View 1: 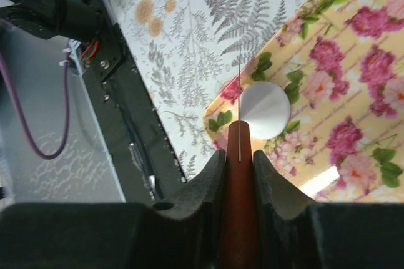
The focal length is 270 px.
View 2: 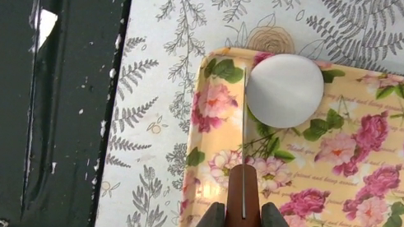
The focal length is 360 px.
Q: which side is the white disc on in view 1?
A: right
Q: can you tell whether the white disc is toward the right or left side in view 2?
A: right
